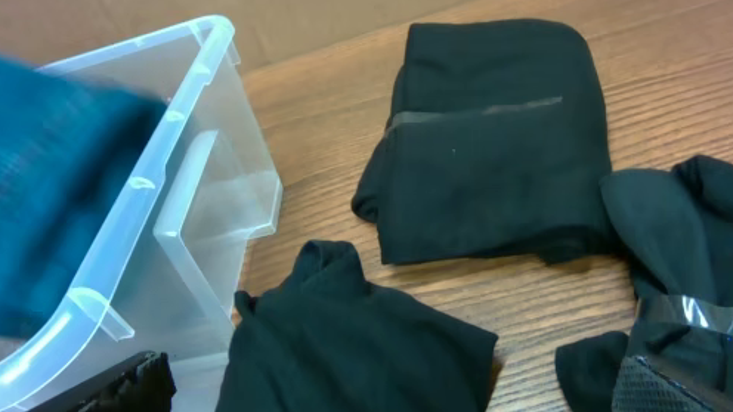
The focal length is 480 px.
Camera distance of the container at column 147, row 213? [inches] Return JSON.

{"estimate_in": 7.7}

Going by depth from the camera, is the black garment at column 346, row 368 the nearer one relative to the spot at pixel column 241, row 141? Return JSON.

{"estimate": true}

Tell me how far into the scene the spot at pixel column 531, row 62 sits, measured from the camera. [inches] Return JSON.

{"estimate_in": 13.9}

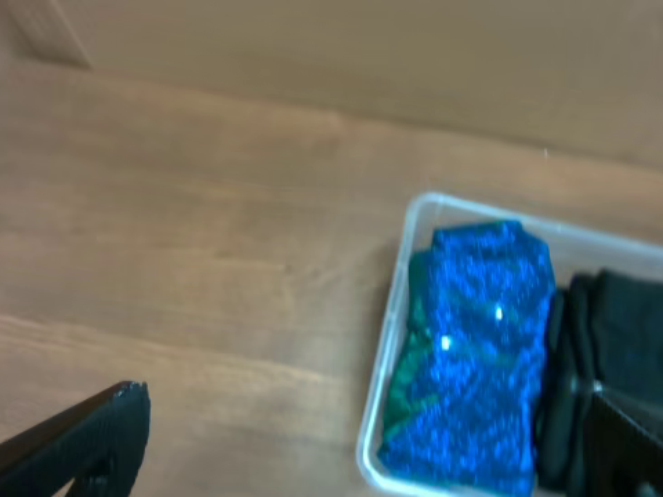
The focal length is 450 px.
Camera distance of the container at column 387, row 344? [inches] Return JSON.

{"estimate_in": 15.5}

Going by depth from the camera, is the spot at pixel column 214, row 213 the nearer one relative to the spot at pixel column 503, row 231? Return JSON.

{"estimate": false}

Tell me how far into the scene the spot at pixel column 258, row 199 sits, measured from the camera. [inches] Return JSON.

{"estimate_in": 23.9}

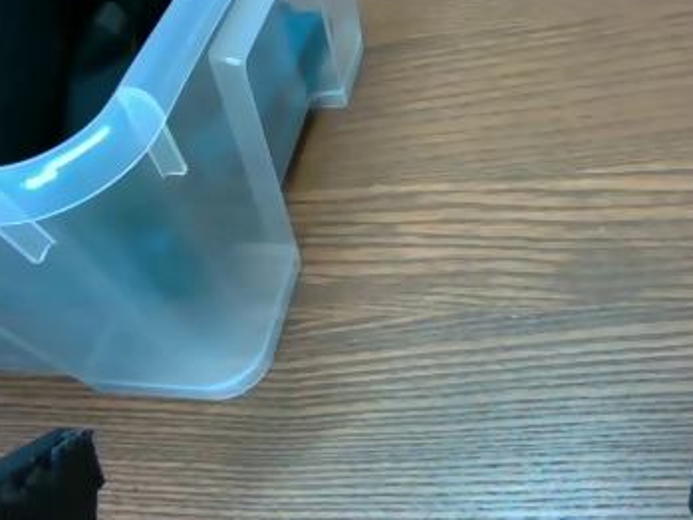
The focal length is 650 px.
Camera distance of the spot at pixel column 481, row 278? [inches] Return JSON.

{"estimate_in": 10.2}

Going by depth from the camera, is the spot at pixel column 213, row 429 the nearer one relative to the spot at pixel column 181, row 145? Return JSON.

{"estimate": false}

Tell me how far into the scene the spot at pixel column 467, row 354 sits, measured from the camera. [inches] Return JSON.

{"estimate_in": 9.5}

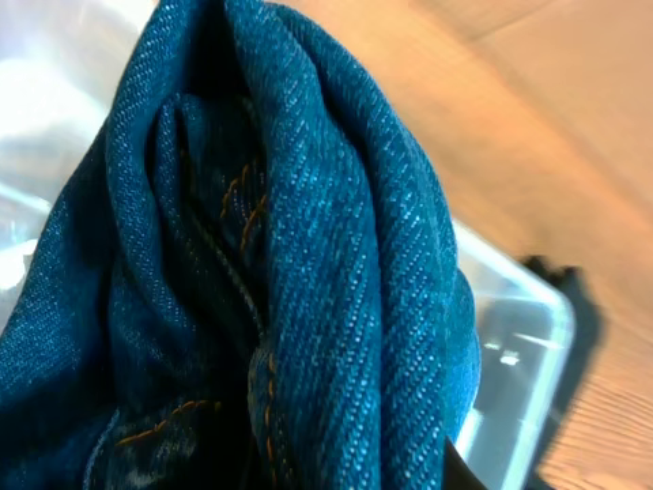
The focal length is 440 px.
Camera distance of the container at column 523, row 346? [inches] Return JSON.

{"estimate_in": 12.5}

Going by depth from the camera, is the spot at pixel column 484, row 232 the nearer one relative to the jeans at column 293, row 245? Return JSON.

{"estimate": false}

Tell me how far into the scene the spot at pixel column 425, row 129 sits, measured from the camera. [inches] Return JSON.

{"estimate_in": 16.9}

